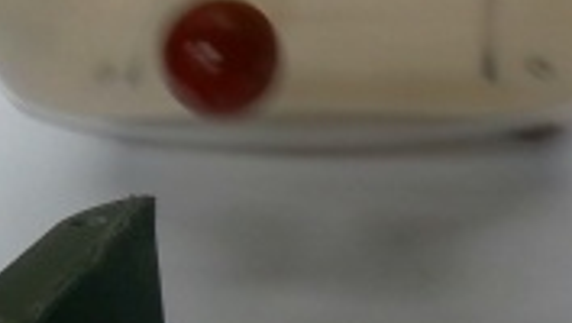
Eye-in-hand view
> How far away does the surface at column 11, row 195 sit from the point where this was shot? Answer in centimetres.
It's roughly 17.7 cm from the lens.
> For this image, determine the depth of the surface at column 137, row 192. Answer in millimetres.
It's roughly 168 mm from the lens.
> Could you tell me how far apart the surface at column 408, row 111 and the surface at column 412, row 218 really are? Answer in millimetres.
The distance is about 29 mm.
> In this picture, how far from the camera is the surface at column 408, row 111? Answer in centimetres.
Its depth is about 16.1 cm.
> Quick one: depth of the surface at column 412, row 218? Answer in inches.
I'd say 5.7 in.
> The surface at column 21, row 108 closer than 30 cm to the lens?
yep
